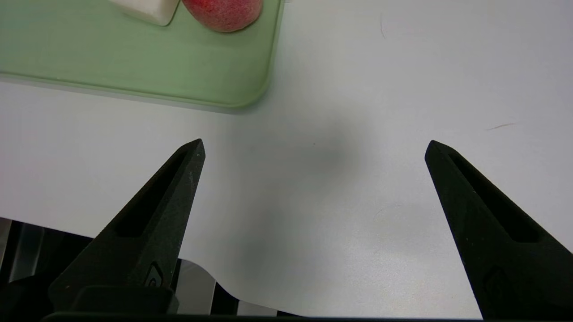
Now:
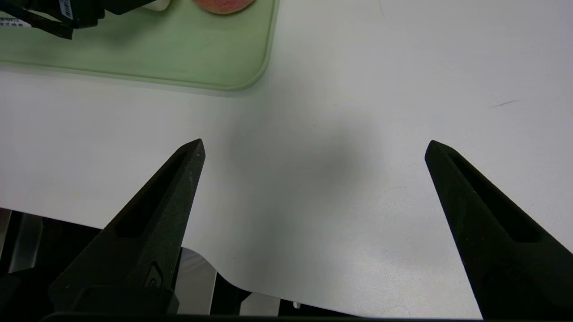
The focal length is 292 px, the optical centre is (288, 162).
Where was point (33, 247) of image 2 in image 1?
[32, 255]
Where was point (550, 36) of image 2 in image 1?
[544, 61]
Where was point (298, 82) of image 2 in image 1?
[300, 100]
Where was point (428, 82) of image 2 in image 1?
[427, 104]
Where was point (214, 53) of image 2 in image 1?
[216, 70]
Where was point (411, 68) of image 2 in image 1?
[410, 89]
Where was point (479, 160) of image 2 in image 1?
hidden
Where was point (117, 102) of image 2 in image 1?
[119, 117]
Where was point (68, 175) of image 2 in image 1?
[70, 189]
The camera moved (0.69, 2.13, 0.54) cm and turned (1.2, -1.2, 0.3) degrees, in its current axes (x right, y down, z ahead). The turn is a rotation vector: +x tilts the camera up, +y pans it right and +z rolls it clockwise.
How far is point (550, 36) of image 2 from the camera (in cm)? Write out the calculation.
In image 1: (544, 61)
Lens distortion: small
Corrected for the turn = (544, 61) rotated by (-1.2, 1.2, -0.3) degrees = (553, 65)
Shift in y = 65 - 36 = 29 px
Pixels from centre = 65 - 162 = -97 px
Depth = (focal length * move down - pixels from centre * move ahead) / shift = (292 * 2.13 - (-97) * 0.54) / 29 = (621.96 - (-52.38)) / 29 = 674.34 / 29 = 23.3 cm
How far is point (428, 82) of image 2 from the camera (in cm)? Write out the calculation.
In image 1: (427, 104)
Lens distortion: small
Corrected for the turn = (427, 104) rotated by (-1.2, 1.2, -0.3) degrees = (434, 109)
Shift in y = 109 - 82 = 27 px
Pixels from centre = 109 - 162 = -53 px
Depth = (focal length * move down - pixels from centre * move ahead) / shift = (292 * 2.13 - (-53) * 0.54) / 27 = (621.96 - (-28.62)) / 27 = 650.58 / 27 = 24.1 cm
